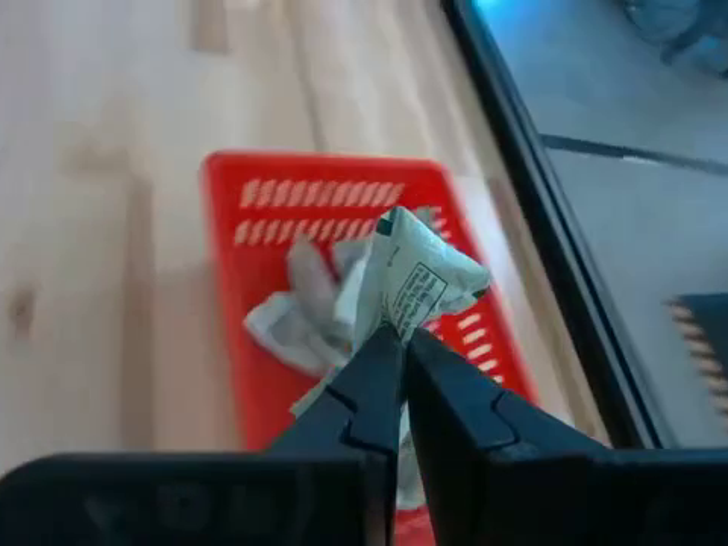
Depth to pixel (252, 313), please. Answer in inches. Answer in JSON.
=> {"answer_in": 8.6}
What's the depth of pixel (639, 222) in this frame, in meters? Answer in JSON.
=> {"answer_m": 1.853}
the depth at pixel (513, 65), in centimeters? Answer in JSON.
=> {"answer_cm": 207.4}
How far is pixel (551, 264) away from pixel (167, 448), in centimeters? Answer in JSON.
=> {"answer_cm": 23.7}
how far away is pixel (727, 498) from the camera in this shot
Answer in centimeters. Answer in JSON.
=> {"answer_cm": 3.6}
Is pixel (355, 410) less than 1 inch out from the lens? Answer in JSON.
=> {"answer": false}
